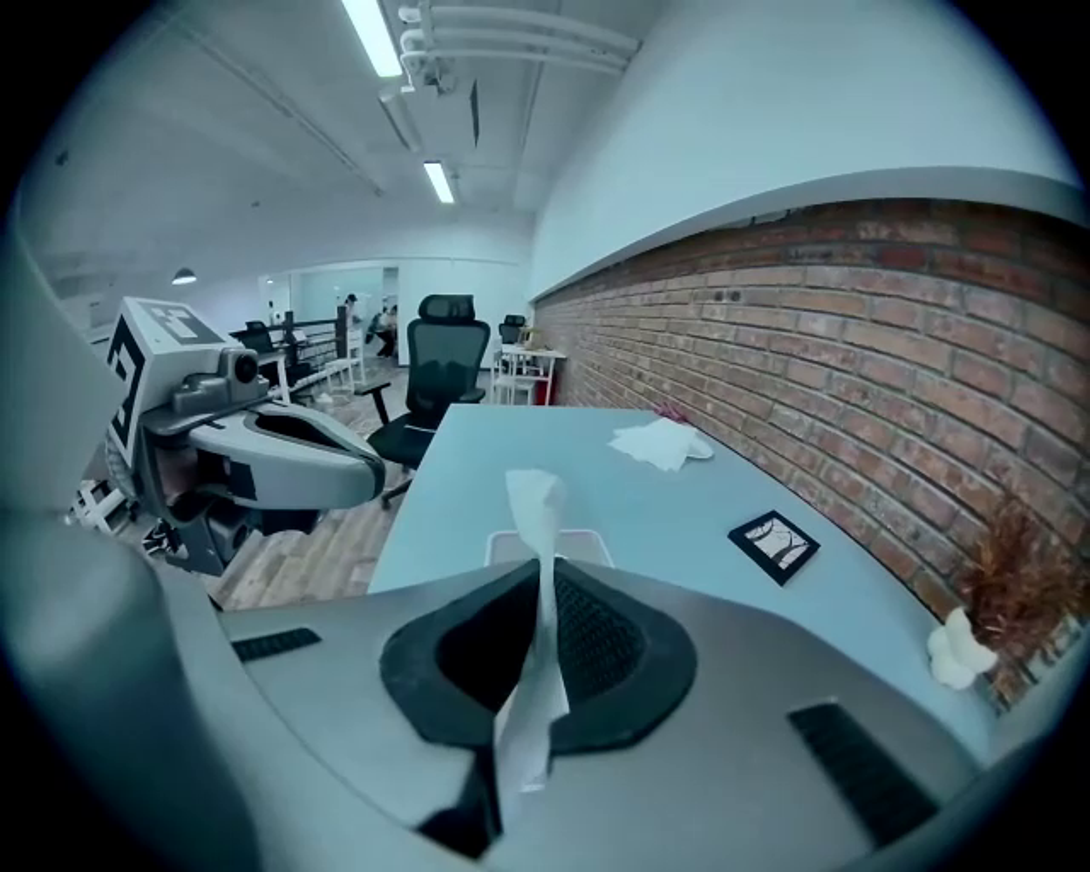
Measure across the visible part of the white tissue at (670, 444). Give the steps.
Actual size: about 21.1 cm
Edge pixels: (626, 427), (700, 457)
Apparent size = sqrt((700 - 626)^2 + (457 - 427)^2) = 80 px
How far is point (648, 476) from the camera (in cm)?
49.8
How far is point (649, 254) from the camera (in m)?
1.04
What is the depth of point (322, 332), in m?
3.58
